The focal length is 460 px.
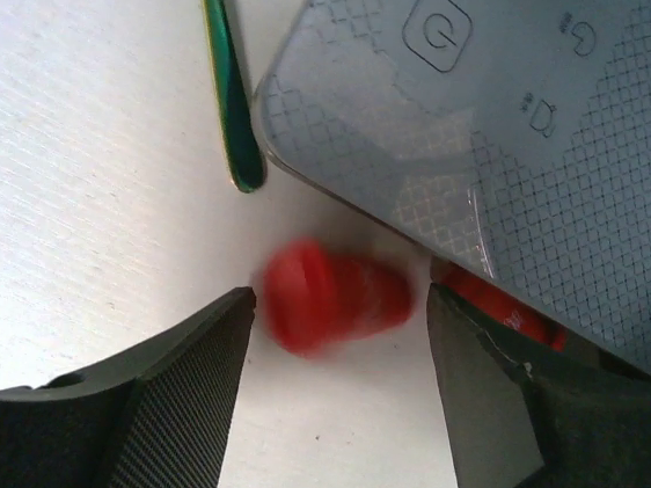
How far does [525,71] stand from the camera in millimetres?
120

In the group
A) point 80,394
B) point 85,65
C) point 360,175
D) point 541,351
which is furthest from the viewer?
point 85,65

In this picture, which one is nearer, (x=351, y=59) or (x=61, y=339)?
(x=351, y=59)

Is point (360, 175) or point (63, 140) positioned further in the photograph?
point (63, 140)

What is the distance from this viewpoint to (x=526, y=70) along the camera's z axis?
121mm

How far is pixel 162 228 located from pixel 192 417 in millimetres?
67

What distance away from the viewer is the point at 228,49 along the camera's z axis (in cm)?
14.0

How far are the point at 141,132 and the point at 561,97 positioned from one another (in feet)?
0.401

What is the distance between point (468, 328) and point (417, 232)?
28mm

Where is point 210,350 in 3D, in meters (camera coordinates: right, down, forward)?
(-0.027, 0.025, 0.107)

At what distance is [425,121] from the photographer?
0.113 metres

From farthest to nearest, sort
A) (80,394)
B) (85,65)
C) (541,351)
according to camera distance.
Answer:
(85,65) → (541,351) → (80,394)

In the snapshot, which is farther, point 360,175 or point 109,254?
point 109,254

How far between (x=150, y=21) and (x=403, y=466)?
0.601ft

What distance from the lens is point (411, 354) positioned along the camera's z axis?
0.177 metres

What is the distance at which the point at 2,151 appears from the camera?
127 mm

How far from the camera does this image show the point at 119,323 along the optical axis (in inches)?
5.60

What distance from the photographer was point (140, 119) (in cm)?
13.7

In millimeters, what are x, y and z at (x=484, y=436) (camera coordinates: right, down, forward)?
(31, 38, 88)

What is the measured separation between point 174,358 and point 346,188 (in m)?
0.054

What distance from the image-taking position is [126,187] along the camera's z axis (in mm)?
138

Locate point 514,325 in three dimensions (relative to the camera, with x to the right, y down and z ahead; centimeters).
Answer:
(6.6, 2.8, 15.6)
